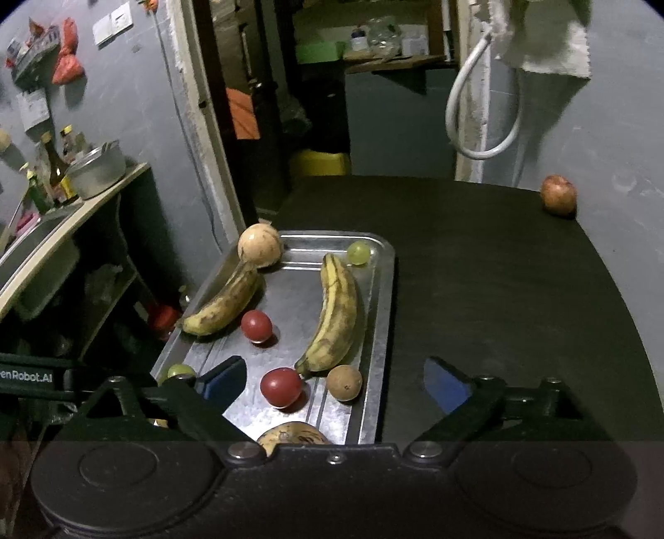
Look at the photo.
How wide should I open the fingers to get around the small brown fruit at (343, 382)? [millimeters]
27
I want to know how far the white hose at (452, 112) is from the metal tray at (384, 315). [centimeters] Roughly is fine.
47
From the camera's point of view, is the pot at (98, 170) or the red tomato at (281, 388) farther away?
pot
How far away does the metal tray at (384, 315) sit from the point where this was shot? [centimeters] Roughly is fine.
27
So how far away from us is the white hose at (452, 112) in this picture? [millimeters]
506
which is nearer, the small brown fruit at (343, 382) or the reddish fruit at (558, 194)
small brown fruit
